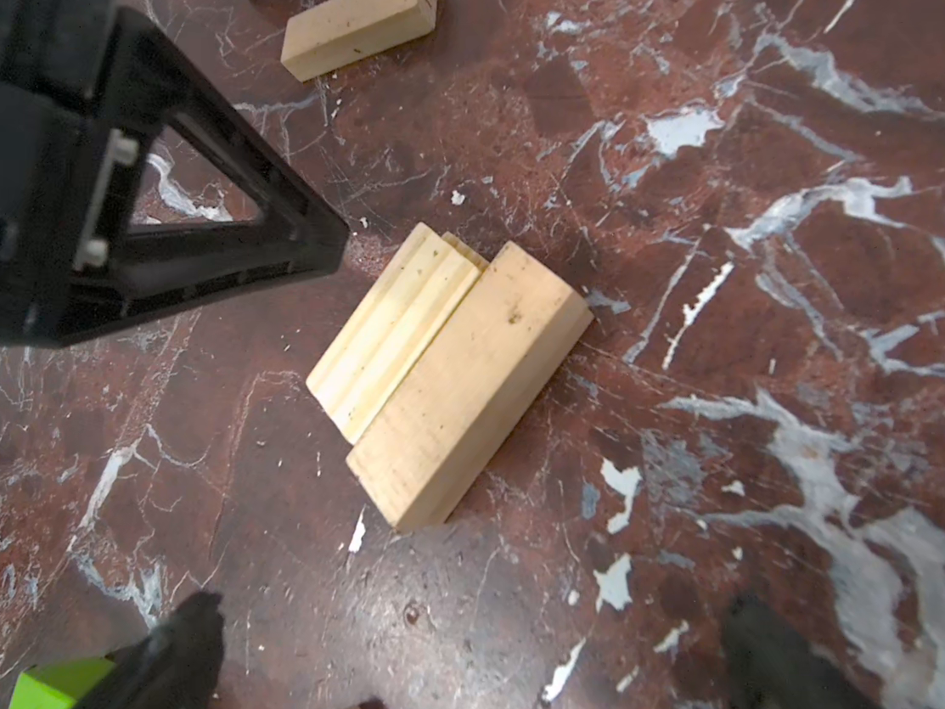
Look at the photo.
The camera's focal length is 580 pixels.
1. The wood block seen at (461, 400) closer than 32 mm to the fingertips?
no
